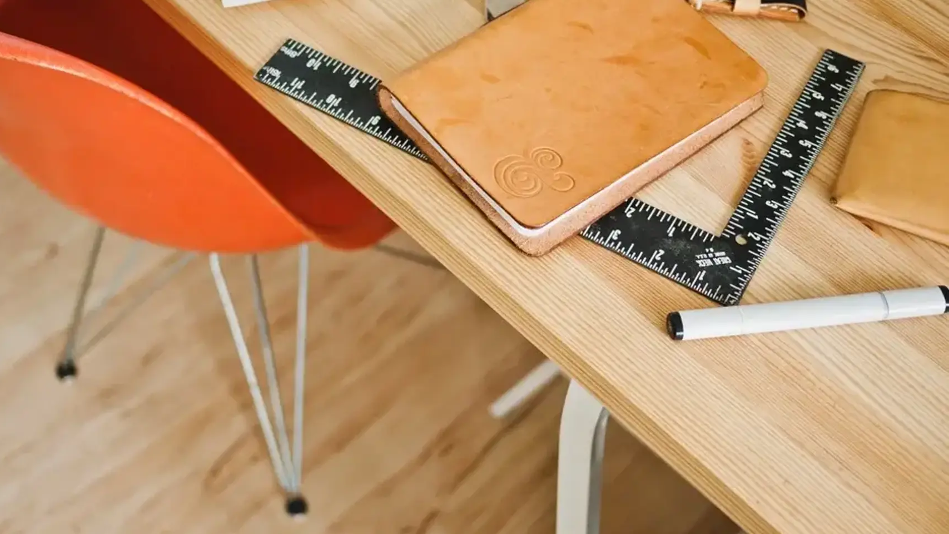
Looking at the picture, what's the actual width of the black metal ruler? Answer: It's about 17.7 cm across.
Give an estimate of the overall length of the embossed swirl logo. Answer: About 4.7 cm.
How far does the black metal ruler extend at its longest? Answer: Probably 33.5 cm.
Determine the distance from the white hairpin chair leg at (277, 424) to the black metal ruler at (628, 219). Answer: Best guess: 61.5 cm.
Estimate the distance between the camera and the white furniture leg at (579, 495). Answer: Estimated at 98.3 cm.
